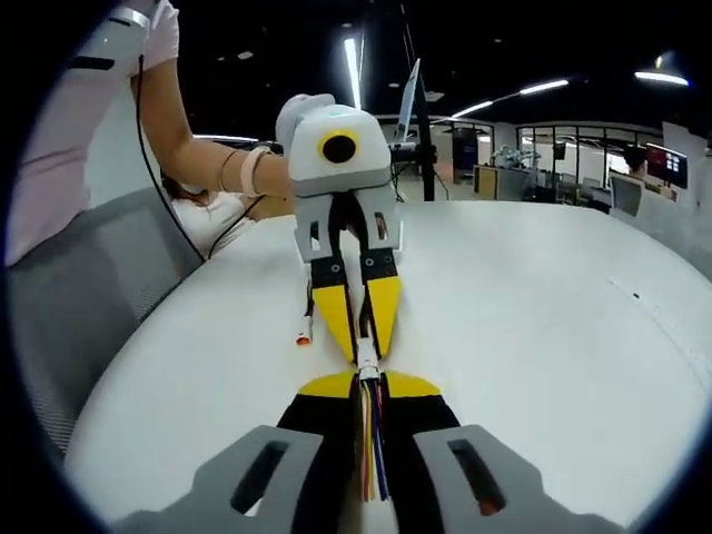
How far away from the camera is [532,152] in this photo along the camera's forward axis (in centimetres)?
362.7

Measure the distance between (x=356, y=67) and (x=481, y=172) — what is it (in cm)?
327.2

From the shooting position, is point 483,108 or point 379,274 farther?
point 483,108

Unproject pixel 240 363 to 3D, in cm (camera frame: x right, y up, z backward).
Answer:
(-8.9, -7.0, -14.3)

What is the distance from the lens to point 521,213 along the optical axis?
0.464m

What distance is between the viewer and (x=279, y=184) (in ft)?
0.823

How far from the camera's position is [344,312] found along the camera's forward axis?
143 millimetres

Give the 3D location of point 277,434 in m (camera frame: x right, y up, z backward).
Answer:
(-0.025, -0.049, -0.053)

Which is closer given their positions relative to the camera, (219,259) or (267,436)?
(267,436)

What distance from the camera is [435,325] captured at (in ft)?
0.553

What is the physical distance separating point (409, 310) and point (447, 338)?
44 millimetres

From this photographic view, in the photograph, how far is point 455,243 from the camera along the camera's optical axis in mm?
315

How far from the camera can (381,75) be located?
323.2 cm

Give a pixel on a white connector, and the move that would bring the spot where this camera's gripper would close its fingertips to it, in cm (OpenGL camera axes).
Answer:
(365,363), offset (-1.0, -0.2, -0.5)

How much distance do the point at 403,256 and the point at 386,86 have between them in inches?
200.69

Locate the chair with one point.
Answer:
[100, 289]

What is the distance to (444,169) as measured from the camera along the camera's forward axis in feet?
17.113

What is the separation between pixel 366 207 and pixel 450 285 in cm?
11.3
